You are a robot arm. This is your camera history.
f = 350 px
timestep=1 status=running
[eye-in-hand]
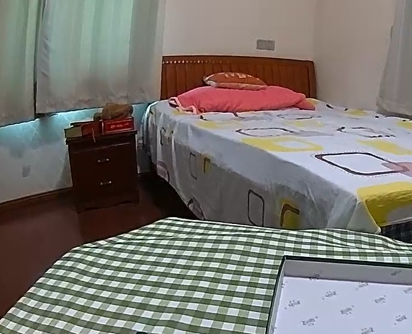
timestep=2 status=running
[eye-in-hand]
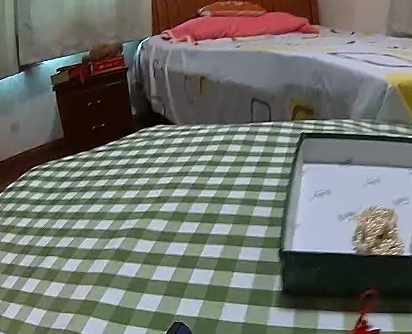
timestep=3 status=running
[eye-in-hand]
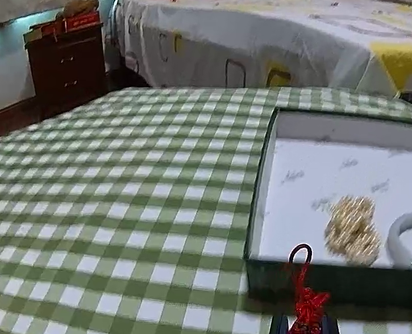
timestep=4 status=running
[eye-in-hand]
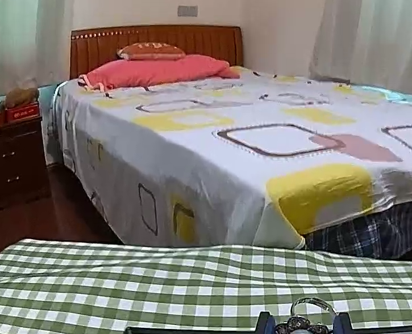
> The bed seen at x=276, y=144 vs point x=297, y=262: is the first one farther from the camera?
yes
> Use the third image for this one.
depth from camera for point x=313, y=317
0.11 m
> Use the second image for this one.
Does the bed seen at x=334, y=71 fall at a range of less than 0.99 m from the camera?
yes
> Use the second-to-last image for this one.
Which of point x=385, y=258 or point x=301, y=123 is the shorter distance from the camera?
point x=385, y=258
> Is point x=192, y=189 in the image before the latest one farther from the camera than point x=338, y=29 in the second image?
no
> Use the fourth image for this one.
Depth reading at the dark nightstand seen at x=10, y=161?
1.79 m
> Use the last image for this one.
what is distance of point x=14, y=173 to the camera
1.83 m
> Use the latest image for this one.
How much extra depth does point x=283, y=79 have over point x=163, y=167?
1.43 m
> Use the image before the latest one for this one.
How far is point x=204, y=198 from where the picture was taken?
0.28 m
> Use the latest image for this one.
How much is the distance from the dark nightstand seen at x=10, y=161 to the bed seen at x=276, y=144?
1.70 m
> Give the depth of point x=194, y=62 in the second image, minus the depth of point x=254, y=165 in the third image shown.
1.01 m
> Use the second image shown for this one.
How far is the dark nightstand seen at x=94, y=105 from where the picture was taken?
2.02 m
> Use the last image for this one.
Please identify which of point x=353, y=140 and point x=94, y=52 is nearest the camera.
point x=353, y=140
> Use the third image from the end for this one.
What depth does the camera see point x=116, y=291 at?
0.23 m
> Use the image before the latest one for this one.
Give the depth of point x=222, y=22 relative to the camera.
0.88 m
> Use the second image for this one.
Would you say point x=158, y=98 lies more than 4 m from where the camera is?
no
